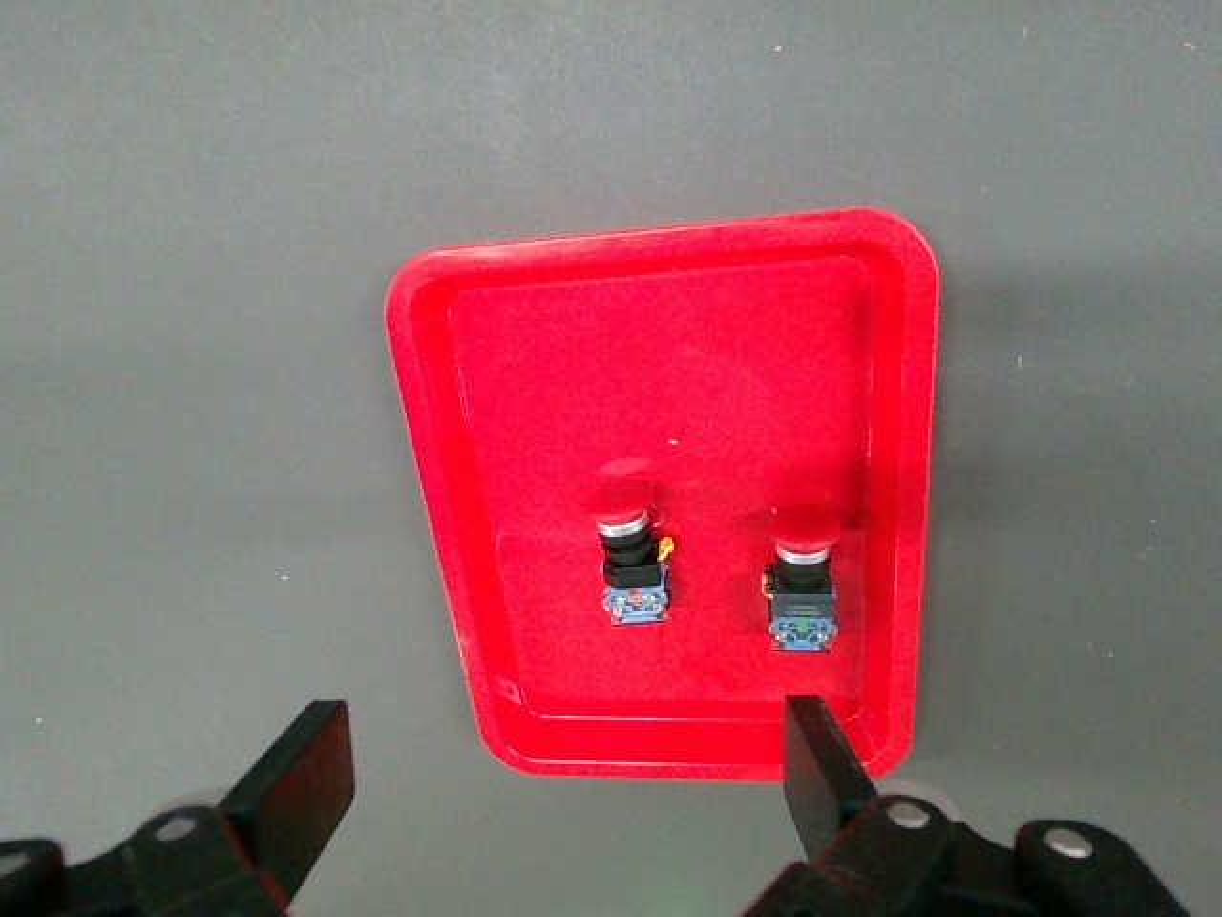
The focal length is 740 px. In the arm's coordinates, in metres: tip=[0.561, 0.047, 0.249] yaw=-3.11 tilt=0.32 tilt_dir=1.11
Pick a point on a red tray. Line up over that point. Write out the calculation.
Red tray: pixel (650, 363)
Going straight down, the gripper lands at: (670, 411)
Gap right in the picture: about -0.010 m
Gap up in the picture: about 0.026 m
Picture right, in the arm's axes = (cos(yaw), sin(yaw)) = (cos(-3.11), sin(-3.11)) = (-1.000, -0.032)
Picture up, in the arm's axes = (-sin(yaw), cos(yaw)) = (0.032, -1.000)
Move = gap right * picture right + gap up * picture up = -0.010 * (-1.000, -0.032) + 0.026 * (0.032, -1.000) = (0.011, -0.026) m
New position = tip + move = (0.561, 0.047) + (0.011, -0.026) = (0.572, 0.021) m
Distance to move = sqrt(0.011^2 + (-0.026)^2) = 0.028 m
Already lined up (within 0.02 m)? 0.028 >= 0.02, so no
